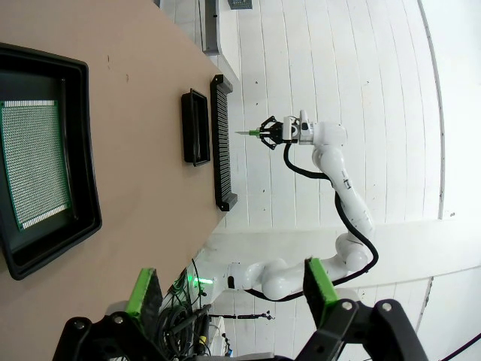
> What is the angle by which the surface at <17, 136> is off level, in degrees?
0
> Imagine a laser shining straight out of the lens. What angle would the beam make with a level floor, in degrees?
9
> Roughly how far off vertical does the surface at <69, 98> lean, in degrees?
6
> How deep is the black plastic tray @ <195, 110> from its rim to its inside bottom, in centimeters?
2
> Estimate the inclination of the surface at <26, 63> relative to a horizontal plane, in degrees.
84
